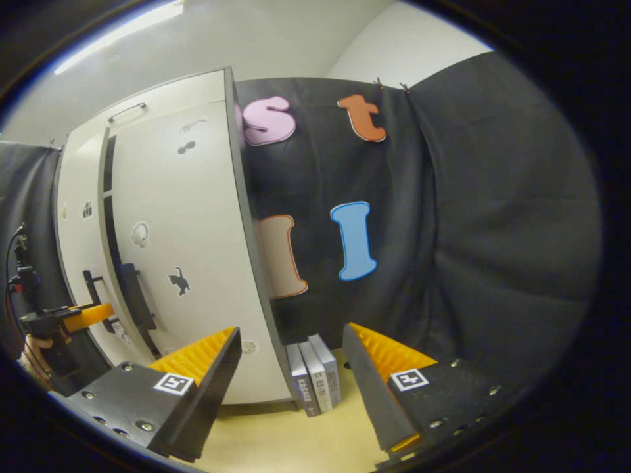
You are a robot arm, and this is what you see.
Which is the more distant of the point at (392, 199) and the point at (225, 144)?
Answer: The point at (392, 199)
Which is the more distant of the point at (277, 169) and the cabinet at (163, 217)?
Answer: The point at (277, 169)
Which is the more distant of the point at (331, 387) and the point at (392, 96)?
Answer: The point at (392, 96)
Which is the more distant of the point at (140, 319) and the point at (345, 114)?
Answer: The point at (345, 114)
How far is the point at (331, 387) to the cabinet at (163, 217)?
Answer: 545 millimetres
